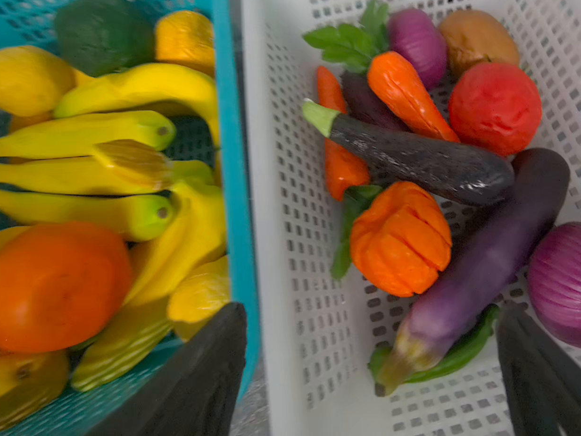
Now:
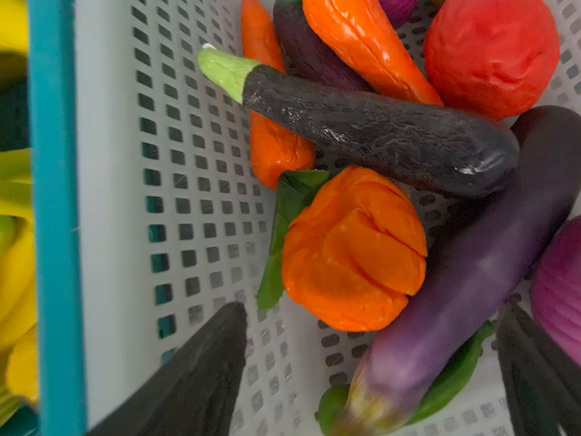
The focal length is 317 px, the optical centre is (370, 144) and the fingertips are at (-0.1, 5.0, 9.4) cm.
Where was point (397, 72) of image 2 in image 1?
[430, 120]
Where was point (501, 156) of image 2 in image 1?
[501, 176]
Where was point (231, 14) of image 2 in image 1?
[308, 78]
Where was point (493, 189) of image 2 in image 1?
[496, 199]
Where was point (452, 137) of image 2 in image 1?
[468, 161]
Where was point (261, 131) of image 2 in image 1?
[335, 157]
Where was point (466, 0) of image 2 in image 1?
[476, 75]
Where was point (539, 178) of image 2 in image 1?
[530, 195]
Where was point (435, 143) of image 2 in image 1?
[456, 165]
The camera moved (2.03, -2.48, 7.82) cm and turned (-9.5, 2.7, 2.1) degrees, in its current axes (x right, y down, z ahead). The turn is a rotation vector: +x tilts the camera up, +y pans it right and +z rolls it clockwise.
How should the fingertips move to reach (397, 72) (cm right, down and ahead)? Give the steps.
In image 1: (430, 120)
Lens distortion: small
Without the rotation = (430, 120) rotated by (9.5, -2.7, -2.1) degrees = (414, 64)
Parallax in x = 414 - 397 = 17 px
Pixels from centre = 414 - 370 = 44 px
Depth = (focal length * move right - pixels from centre * move ahead) / parallax = (317 * 2.03 - 44 * 7.82) / 17 = (643.51 - 344.08) / 17 = 299.43 / 17 = 17.6 cm
Right of the camera: about 1.5 cm
Down from the camera: about -3.7 cm
Offset = (right, down, depth) - fingertips = (1.5, -3.7, 17.6) - (-0.1, 5.0, 9.4) = (1.6, -8.7, 8.2) cm
Would the fingertips close on that exact spot? no
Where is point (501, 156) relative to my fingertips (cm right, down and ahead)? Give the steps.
In image 1: (501, 176)
Lens distortion: small
Without the rotation = (501, 176) rotated by (9.5, -2.7, -2.1) degrees = (484, 119)
Parallax in y = 119 - 156 = -37 px
Pixels from centre = 119 - 144 = -25 px
Depth = (focal length * move down - pixels from centre * move ahead) / parallax = (317 * (-2.48) - (-25) * 7.82) / (-37) = (-786.16 - (-195.5)) / (-37) = -590.66 / (-37) = 16.0 cm
Right of the camera = (x - centre x) * depth / focal length = (501 - 370) * 16.0 / 317 = 6.6 cm
Down from the camera = (y - centre y) * depth / focal length = (156 - 144) * 16.0 / 317 = 0.6 cm
Offset = (right, down, depth) - fingertips = (6.6, 0.6, 16.0) - (-0.1, 5.0, 9.4) = (6.7, -4.4, 6.6) cm
Would the fingertips close on that exact spot? no
